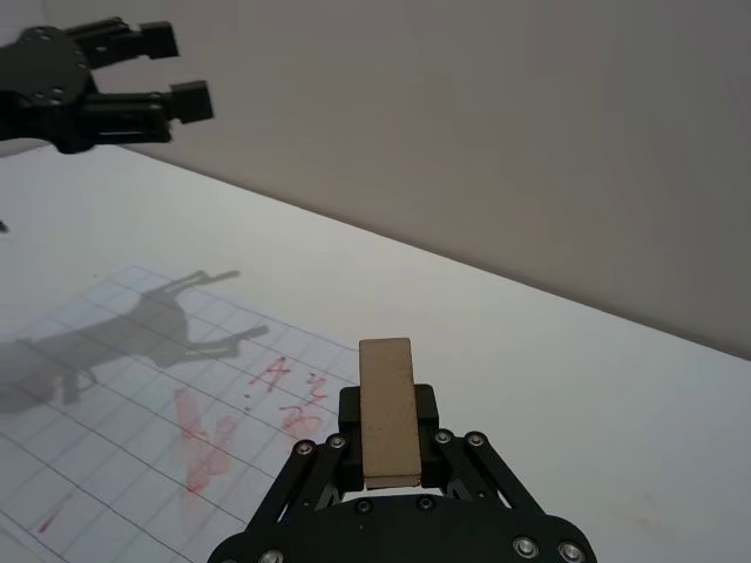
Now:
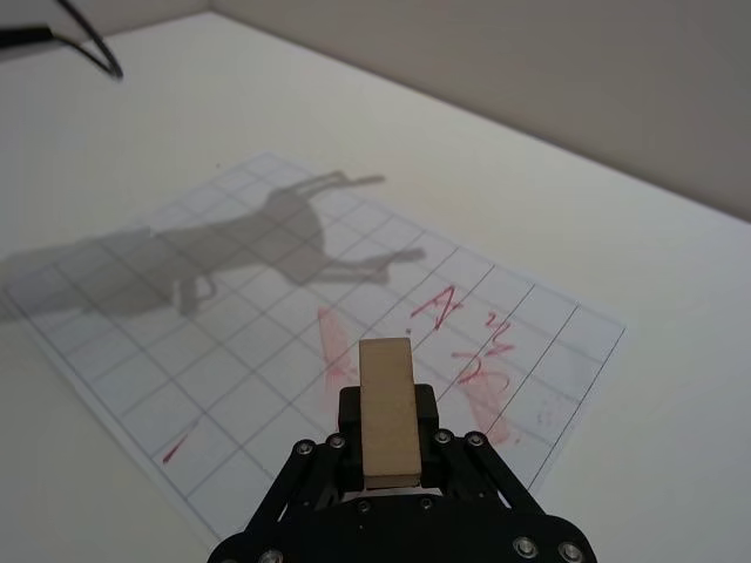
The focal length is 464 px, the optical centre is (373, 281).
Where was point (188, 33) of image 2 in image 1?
[57, 159]
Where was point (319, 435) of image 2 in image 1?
[174, 485]
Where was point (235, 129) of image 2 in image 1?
[104, 246]
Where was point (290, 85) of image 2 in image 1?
[154, 202]
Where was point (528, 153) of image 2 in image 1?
[348, 245]
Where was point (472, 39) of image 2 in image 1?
[299, 161]
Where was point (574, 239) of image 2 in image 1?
[378, 309]
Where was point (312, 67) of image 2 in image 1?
[174, 185]
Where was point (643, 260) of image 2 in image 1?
[426, 319]
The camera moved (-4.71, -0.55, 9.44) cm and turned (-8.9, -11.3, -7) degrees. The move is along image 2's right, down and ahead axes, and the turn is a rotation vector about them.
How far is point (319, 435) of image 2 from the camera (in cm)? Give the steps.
In image 1: (174, 485)
Lens distortion: small
Corrected for the turn = (174, 485) rotated by (8.9, 11.3, 7) degrees = (266, 377)
Shift in y = 377 − 435 = -58 px
Pixels from centre = 377 − 281 = 96 px
Depth = (focal length × move down − pixels from centre × move ahead) / shift = (464 × (-0.55) − 96 × 9.44) / (-58) = (-255.2 − 906.24) / (-58) = -1161.44 / (-58) = 20.0 cm
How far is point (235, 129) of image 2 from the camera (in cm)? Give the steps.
In image 1: (104, 246)
Lens distortion: small
Corrected for the turn = (104, 246) rotated by (8.9, 11.3, 7) degrees = (219, 153)
Shift in y = 153 − 129 = 24 px
Pixels from centre = 153 − 281 = -128 px
Depth = (focal length × move down − pixels from centre × move ahead) / shift = (464 × (-0.55) − (-128) × 9.44) / 24 = (-255.2 − (-1208.32)) / 24 = 953.12 / 24 = 39.7 cm
